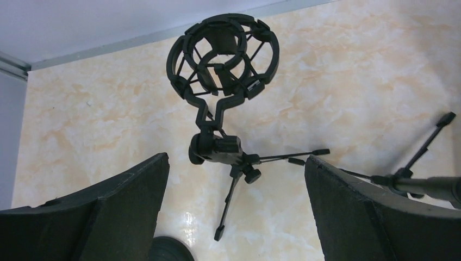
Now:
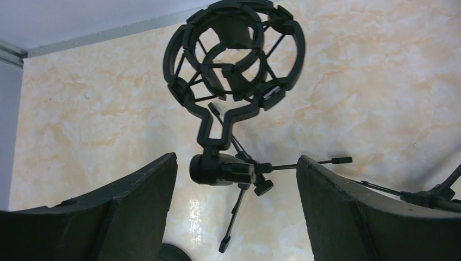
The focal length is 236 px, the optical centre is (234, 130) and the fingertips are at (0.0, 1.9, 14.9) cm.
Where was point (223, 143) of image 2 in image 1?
[216, 124]
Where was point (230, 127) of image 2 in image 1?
[221, 112]
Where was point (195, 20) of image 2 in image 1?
[192, 31]
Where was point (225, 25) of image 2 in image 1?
[216, 35]
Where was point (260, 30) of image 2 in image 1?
[243, 37]
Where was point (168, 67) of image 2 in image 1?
[170, 68]
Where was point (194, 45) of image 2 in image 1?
[192, 51]
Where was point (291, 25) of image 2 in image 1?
[268, 34]
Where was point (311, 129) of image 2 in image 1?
[293, 127]
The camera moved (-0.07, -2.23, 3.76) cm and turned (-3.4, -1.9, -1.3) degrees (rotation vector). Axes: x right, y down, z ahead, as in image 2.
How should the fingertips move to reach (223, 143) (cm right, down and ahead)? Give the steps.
Match in image 1: (216, 124)
Lens distortion: small
Without the rotation = (216, 124) rotated by (3.4, 1.9, 1.3) degrees = (224, 110)
Disparity in y = 110 - 143 = -33 px
Pixels from centre = 110 - 130 = -20 px
Depth = (focal length * move down - pixels from centre * move ahead) / disparity = (236 * (-2.23) - (-20) * 3.76) / (-33) = (-526.28 - (-75.2)) / (-33) = -451.08 / (-33) = 13.7 cm
Right of the camera = (x - centre x) * depth / focal length = (223 - 234) * 13.7 / 236 = -0.6 cm
Down from the camera = (y - centre y) * depth / focal length = (143 - 130) * 13.7 / 236 = 0.8 cm
From the fingertips = (right, down, depth) - fingertips = (-0.6, 0.8, 13.7) - (0.0, 1.9, 14.9) = (-0.6, -1.1, -1.2) cm
Would closing now pinch that exact spot? maybe
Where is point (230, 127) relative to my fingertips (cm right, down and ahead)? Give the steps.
Match in image 1: (221, 112)
Lens distortion: small
Without the rotation = (221, 112) rotated by (3.4, 1.9, 1.3) degrees = (229, 98)
Disparity in y = 98 - 127 = -29 px
Pixels from centre = 98 - 130 = -32 px
Depth = (focal length * move down - pixels from centre * move ahead) / disparity = (236 * (-2.23) - (-32) * 3.76) / (-29) = (-526.28 - (-120.32)) / (-29) = -405.96 / (-29) = 14.0 cm
Right of the camera = (x - centre x) * depth / focal length = (230 - 234) * 14.0 / 236 = -0.2 cm
Down from the camera = (y - centre y) * depth / focal length = (127 - 130) * 14.0 / 236 = -0.2 cm
From the fingertips = (right, down, depth) - fingertips = (-0.2, -0.2, 14.0) - (0.0, 1.9, 14.9) = (-0.2, -2.1, -0.9) cm
Would closing now pinch that exact spot? no
